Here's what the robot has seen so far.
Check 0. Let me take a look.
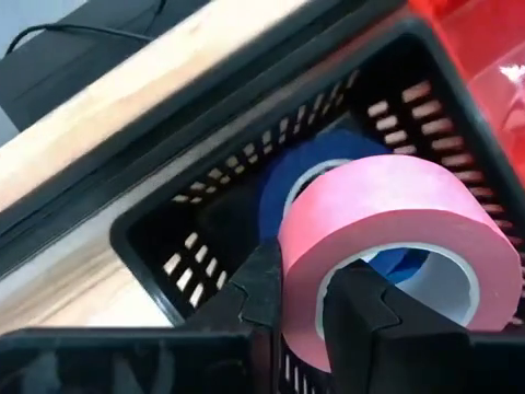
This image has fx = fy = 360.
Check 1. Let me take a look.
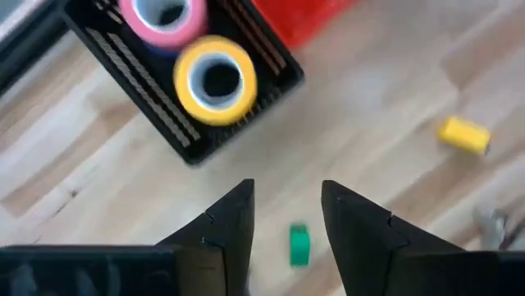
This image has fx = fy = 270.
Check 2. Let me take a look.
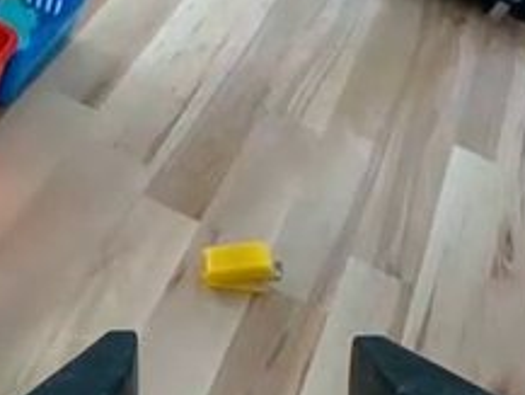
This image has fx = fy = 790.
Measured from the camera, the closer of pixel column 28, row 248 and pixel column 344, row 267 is pixel column 28, row 248.
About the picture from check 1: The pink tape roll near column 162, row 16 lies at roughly 232 millimeters from the camera.
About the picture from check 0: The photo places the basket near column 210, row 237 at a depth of 156 millimeters.
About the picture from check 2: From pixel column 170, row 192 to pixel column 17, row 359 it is 144 millimeters.
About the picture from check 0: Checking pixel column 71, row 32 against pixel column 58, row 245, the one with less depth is pixel column 58, row 245.
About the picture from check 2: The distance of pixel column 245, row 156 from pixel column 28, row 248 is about 160 millimeters.
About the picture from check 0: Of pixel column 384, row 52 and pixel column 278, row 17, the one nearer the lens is pixel column 384, row 52.
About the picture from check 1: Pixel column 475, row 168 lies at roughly 262 millimeters from the camera.
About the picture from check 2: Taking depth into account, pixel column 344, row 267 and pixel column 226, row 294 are 81 millimeters apart.
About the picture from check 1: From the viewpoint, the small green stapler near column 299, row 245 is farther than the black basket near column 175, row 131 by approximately 38 millimeters.
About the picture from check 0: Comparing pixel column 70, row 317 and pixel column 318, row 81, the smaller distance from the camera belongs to pixel column 318, row 81.
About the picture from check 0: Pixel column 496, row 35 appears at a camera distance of 153 millimeters.
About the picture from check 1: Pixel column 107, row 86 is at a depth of 251 millimeters.
